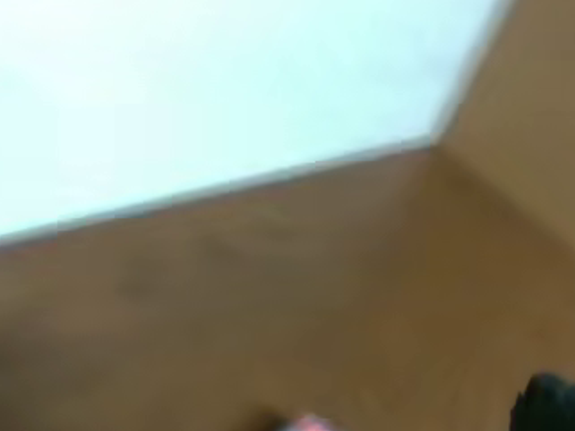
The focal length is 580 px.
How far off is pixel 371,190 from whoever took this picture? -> 29.2 in.
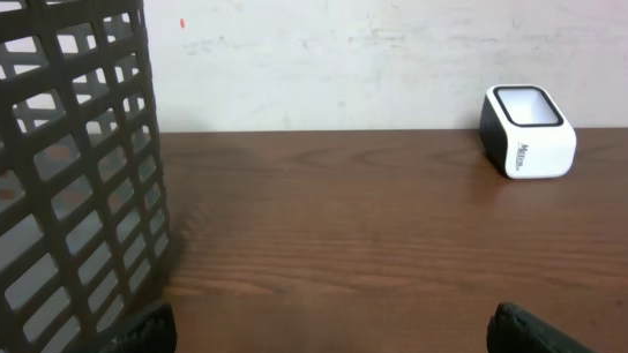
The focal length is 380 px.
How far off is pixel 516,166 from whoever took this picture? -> 18.2 in.
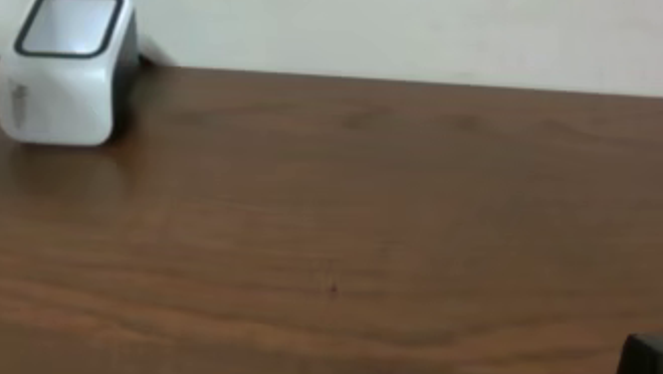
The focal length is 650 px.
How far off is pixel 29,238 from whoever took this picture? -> 15.2 in.
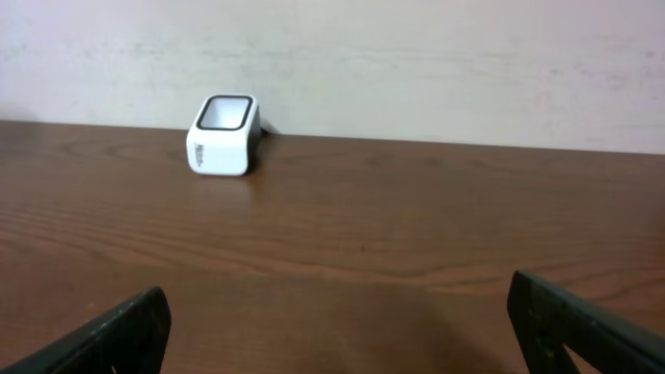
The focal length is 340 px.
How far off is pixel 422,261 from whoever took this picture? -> 13.8 in.
